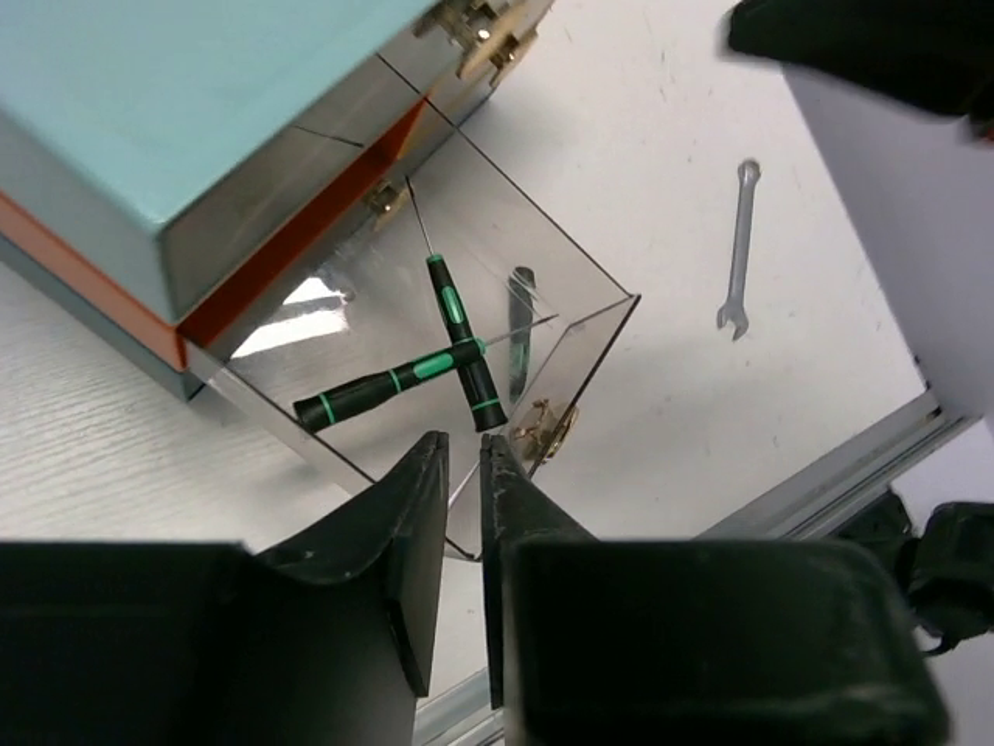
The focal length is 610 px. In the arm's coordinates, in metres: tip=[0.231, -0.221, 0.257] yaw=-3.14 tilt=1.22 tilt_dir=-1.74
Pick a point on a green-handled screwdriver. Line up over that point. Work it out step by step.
Green-handled screwdriver: at (474, 376)
Going straight down, the gripper lands at: (302, 515)
Offset right in the image ~ 0.066 m
Offset up in the image ~ 0.068 m
Image right, in the arm's axes = (cos(yaw), sin(yaw)) = (cos(-3.14), sin(-3.14)) = (-1.000, -0.002)
Image up, in the arm's axes = (-sin(yaw), cos(yaw)) = (0.002, -1.000)
Move = offset right * image right + offset up * image up = 0.066 * (-1.000, -0.002) + 0.068 * (0.002, -1.000) = (-0.066, -0.068) m
Goal = tip + move = (0.231, -0.221) + (-0.066, -0.068) = (0.165, -0.289) m
Length of the move = sqrt((-0.066)**2 + (-0.068)**2) = 0.095 m
Lined up before moving (within 0.02 m)? 0.095 >= 0.02, so no
